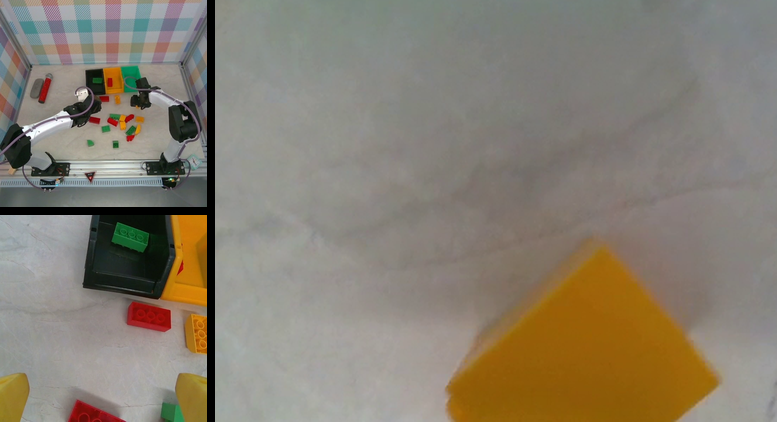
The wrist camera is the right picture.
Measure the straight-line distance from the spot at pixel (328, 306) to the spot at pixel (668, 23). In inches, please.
4.0 inches.
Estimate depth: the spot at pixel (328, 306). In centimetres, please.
13.4 centimetres.
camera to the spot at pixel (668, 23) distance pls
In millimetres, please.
122 millimetres.
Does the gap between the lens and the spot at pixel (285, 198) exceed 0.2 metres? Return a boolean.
False
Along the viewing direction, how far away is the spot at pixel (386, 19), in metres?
0.130 metres.
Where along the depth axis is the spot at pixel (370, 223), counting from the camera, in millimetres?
132 millimetres.
